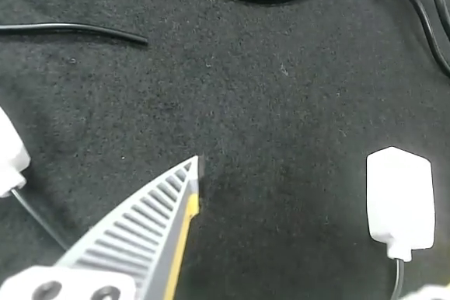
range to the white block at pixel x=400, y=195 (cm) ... 18
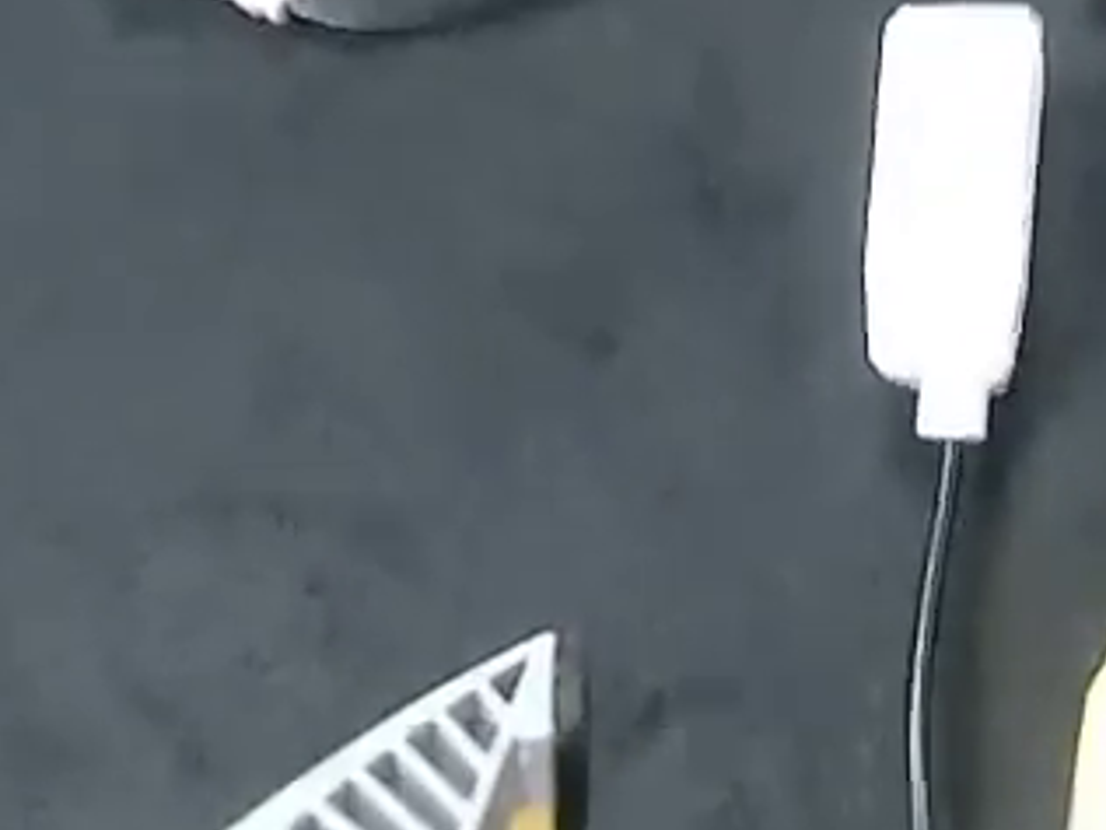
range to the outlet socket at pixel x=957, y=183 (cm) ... 20
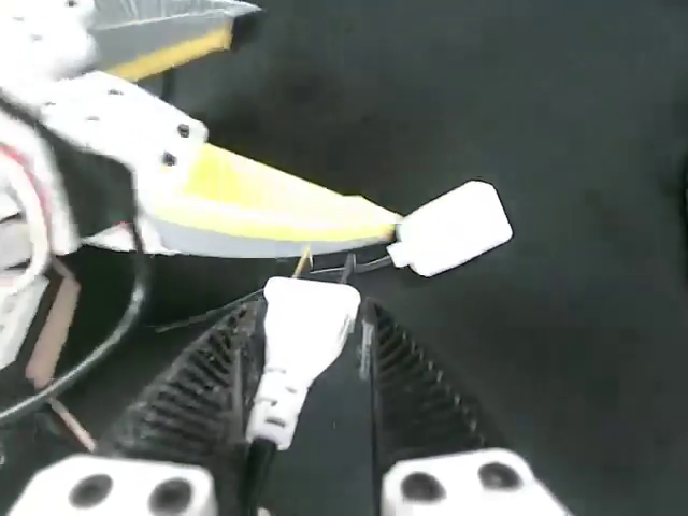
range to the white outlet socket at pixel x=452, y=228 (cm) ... 23
